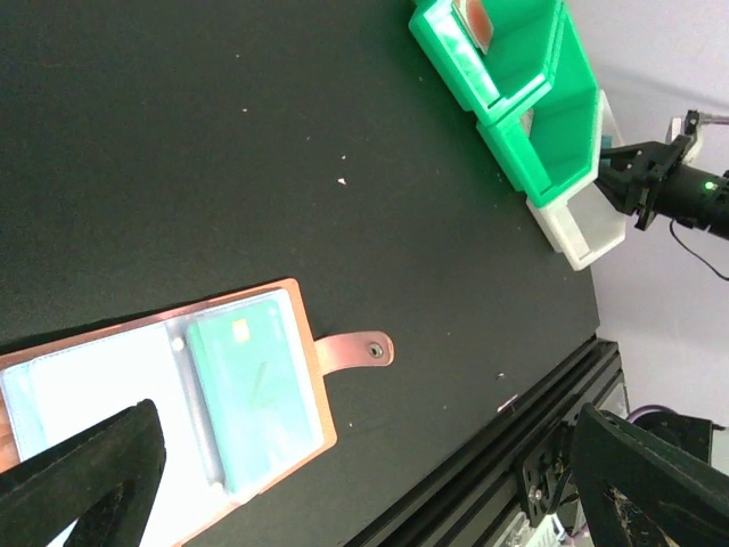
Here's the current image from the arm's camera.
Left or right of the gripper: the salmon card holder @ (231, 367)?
left
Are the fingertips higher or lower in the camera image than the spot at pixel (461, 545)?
higher
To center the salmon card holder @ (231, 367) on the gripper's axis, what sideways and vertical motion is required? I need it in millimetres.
left by 68 millimeters, down by 64 millimeters
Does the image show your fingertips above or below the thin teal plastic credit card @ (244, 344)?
below
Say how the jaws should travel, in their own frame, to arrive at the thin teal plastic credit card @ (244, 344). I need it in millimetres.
left by 64 millimeters, down by 58 millimeters, forward by 117 millimeters
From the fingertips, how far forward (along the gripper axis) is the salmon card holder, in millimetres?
107 millimeters
